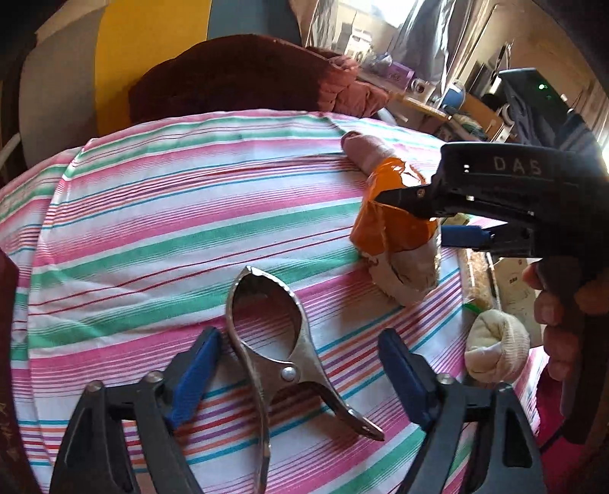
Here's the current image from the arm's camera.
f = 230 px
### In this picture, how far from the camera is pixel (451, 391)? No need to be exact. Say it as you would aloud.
Six centimetres

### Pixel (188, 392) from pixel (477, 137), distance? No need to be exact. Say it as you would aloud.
One hundred eighty-nine centimetres

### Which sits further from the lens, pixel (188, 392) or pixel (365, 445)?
Pixel (365, 445)

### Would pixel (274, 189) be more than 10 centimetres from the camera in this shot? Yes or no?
Yes

